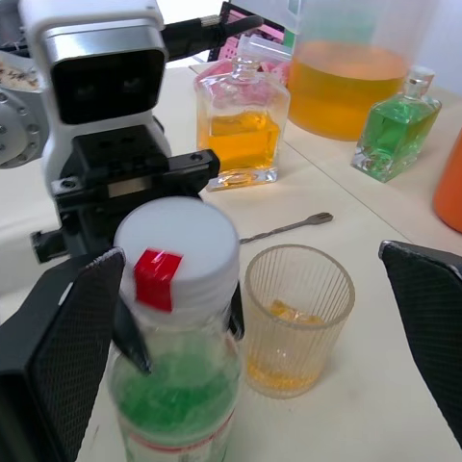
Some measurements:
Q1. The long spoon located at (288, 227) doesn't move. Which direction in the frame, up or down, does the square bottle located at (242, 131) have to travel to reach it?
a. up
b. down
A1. b

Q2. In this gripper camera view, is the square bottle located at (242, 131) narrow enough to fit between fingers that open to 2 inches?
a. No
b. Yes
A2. a

